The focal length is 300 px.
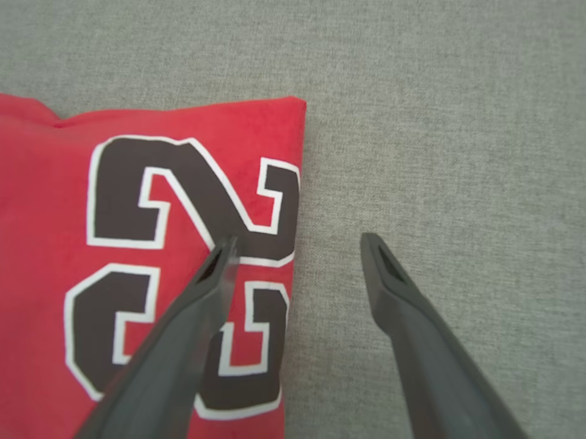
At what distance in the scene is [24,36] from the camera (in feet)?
0.576

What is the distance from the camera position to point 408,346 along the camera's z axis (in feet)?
0.234

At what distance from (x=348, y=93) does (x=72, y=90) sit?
15.0 centimetres

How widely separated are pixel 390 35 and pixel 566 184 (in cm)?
10.9

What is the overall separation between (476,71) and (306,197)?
10.6 centimetres

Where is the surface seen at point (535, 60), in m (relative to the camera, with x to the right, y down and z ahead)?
(0.121, -0.080, 0.147)

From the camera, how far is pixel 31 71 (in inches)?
6.57

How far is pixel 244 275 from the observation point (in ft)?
0.332

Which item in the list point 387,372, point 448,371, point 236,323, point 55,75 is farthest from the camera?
point 55,75

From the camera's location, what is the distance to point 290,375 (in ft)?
0.403

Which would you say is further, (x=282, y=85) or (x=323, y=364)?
(x=282, y=85)

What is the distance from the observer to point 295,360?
0.124 meters

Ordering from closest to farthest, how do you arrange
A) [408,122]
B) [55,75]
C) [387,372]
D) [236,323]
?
[236,323] < [387,372] < [408,122] < [55,75]

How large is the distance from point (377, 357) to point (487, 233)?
2.74 inches

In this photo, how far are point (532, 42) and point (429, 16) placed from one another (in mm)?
54

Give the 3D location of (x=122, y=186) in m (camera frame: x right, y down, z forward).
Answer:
(-0.058, -0.011, 0.100)

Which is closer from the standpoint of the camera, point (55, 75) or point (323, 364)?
point (323, 364)

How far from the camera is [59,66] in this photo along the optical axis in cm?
16.6

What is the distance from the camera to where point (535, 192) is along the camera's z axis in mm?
131

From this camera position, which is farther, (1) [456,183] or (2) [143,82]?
(2) [143,82]

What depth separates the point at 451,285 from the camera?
125mm

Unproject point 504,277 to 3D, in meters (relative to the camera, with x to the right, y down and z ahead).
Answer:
(0.087, 0.024, 0.124)

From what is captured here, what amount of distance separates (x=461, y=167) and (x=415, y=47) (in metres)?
0.068
